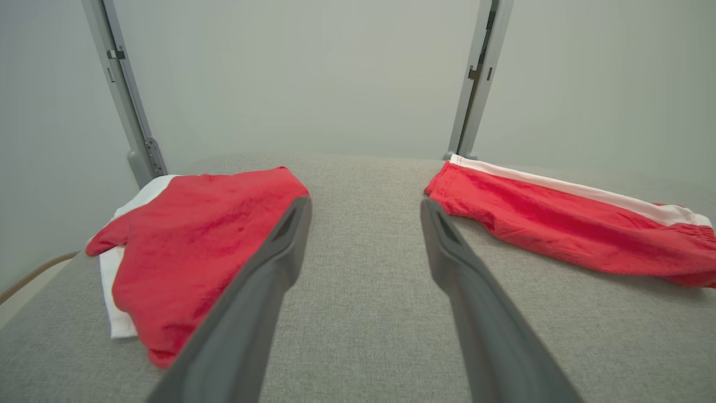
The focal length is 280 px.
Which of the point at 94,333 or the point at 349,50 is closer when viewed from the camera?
the point at 94,333

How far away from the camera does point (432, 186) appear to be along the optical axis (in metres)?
0.387

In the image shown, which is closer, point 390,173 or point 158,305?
point 158,305

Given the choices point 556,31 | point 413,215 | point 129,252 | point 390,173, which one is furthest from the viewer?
point 556,31

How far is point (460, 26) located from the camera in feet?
2.331

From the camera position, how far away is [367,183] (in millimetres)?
410

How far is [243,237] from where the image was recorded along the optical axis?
0.255 meters

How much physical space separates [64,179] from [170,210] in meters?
0.550

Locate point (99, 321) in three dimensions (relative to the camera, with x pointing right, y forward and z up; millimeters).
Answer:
(-217, 217, -107)

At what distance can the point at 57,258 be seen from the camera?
0.529 meters

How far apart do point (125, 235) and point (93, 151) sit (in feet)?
1.745

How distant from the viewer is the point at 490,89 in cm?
78.7

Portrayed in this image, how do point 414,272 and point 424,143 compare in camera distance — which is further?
point 424,143

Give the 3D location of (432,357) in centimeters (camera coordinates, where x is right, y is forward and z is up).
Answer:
(5.7, 20.9, -12.8)

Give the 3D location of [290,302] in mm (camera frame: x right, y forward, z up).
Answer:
(-60, 239, -96)

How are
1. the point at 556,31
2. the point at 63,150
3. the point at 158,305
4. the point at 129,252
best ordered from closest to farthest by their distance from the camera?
the point at 158,305 → the point at 129,252 → the point at 63,150 → the point at 556,31

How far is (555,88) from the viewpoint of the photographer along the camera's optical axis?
778 mm

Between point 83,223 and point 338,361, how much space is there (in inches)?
29.13

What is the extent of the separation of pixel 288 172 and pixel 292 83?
545mm

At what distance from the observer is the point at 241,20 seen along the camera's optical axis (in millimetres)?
704

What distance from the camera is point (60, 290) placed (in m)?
0.244

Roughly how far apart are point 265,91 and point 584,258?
2.670ft

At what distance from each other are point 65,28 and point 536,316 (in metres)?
0.937
